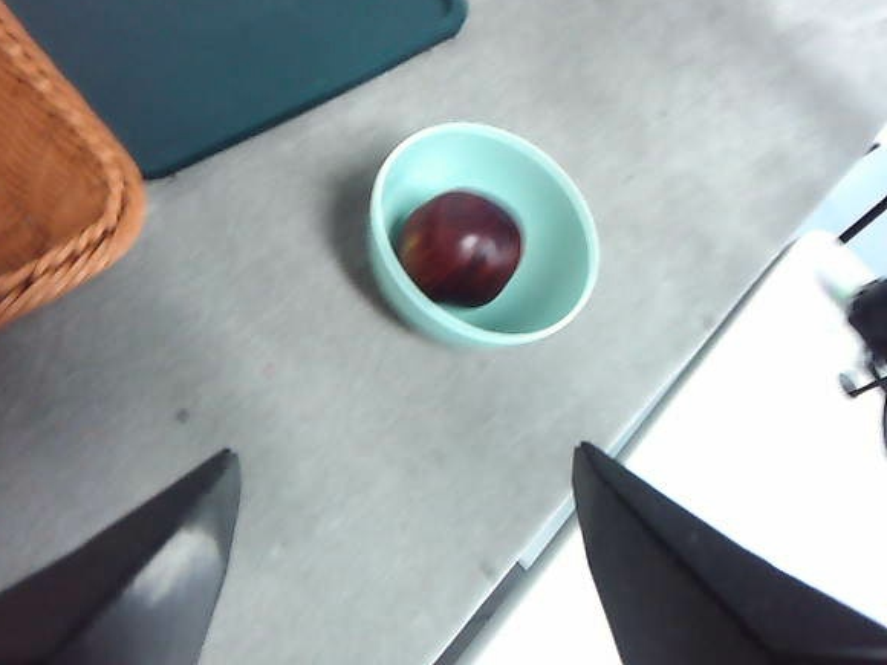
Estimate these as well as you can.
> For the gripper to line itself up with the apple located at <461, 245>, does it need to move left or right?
right
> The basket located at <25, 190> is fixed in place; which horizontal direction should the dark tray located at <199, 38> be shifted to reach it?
left
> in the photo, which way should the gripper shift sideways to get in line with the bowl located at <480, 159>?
right
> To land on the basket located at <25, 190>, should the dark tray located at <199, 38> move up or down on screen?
down
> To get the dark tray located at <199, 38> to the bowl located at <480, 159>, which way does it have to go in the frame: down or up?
down
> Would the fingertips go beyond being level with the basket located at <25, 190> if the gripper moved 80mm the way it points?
no
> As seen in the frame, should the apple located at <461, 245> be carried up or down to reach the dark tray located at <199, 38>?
up
